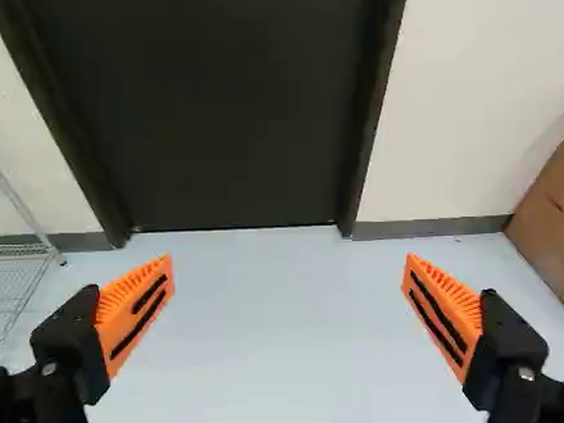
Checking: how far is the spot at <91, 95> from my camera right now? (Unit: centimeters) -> 87.1
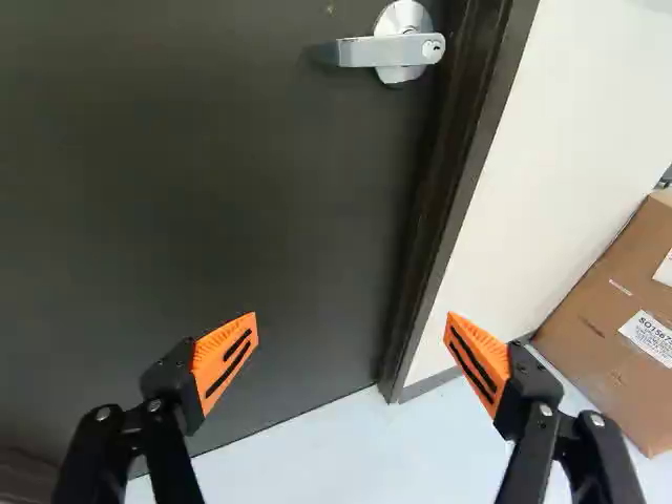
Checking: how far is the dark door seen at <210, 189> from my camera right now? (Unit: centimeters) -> 31.4
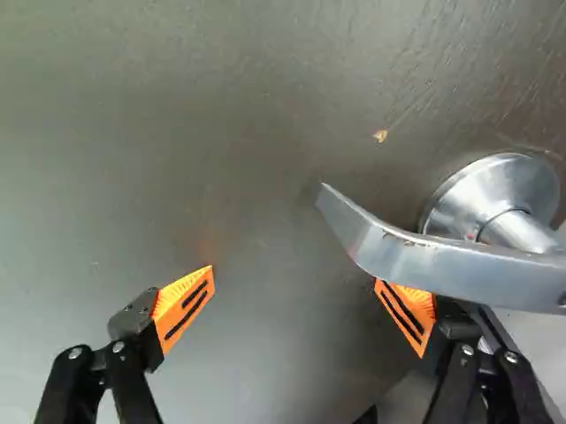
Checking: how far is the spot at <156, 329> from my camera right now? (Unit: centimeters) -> 11.1
